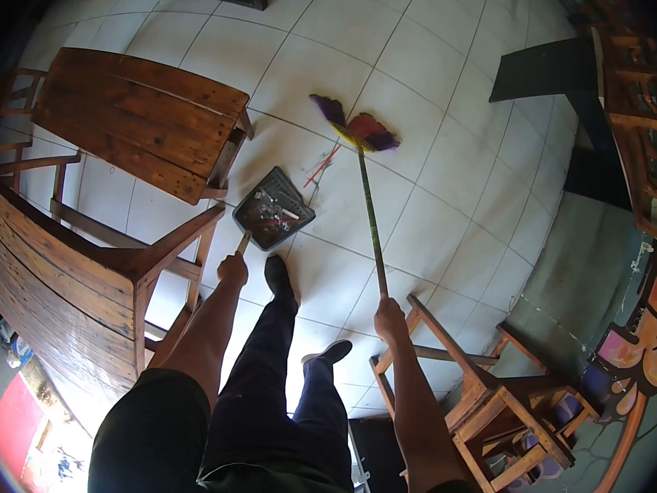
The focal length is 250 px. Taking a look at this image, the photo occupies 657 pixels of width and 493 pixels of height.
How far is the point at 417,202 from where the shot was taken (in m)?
1.13

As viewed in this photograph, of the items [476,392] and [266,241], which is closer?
[476,392]

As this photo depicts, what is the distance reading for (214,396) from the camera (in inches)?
10.34

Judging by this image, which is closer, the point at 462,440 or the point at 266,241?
the point at 462,440

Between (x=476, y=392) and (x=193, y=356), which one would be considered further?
(x=476, y=392)

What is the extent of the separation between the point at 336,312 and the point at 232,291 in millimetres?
827

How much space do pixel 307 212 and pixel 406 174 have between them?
476 millimetres

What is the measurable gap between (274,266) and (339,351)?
0.57m

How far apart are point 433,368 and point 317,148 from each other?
1.63 metres

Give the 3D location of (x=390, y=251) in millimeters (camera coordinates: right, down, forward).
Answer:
(301, 25, 1198)

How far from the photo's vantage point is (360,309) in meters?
1.29

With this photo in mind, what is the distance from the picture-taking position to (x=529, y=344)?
1208mm

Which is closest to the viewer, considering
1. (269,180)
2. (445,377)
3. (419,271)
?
(269,180)

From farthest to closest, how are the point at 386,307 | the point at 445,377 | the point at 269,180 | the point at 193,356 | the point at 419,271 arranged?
the point at 445,377
the point at 419,271
the point at 269,180
the point at 386,307
the point at 193,356

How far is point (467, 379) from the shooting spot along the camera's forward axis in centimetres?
70.6

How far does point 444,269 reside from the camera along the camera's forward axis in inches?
50.34

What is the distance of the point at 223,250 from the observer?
1046 mm

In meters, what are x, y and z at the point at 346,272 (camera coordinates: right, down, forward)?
(0.087, 0.126, 1.204)

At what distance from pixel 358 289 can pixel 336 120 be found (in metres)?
0.80

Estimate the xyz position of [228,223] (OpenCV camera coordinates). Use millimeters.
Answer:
(-431, -98, 1024)

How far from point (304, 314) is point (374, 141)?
2.889 ft

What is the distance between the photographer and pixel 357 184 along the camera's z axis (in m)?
1.05

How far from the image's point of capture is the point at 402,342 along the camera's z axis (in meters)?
0.45
